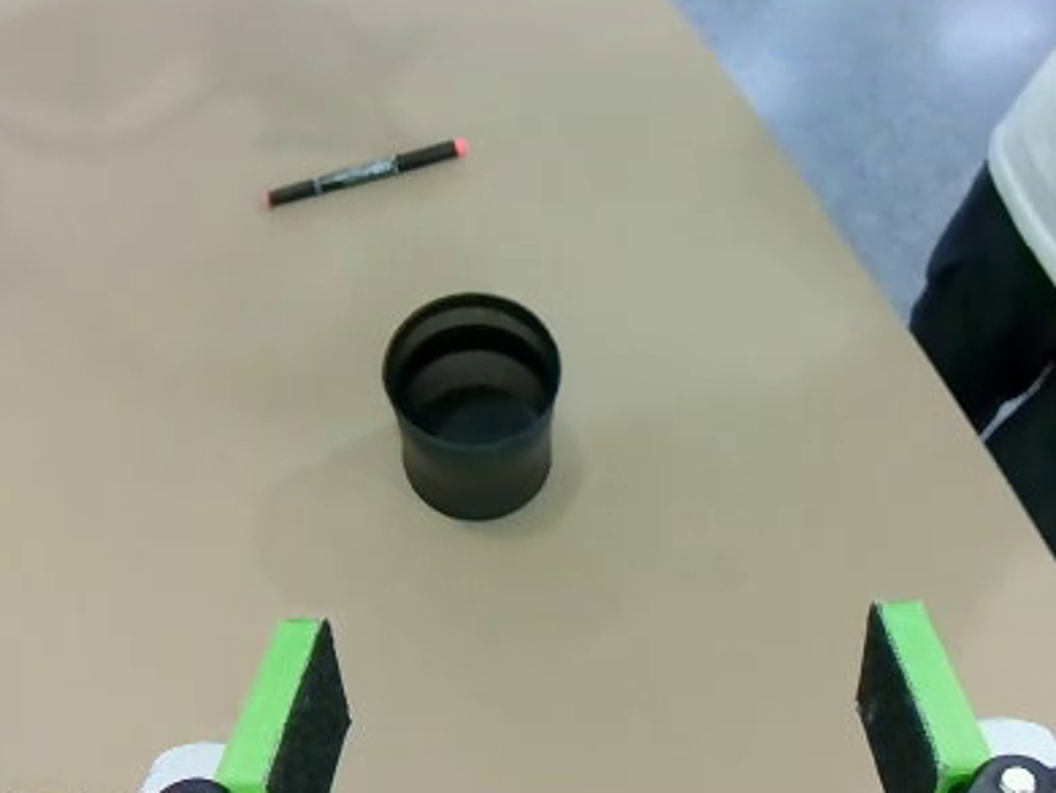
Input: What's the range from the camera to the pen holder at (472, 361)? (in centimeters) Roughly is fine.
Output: About 51 cm.
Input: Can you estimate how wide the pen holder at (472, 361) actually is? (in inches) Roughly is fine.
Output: About 3 in.
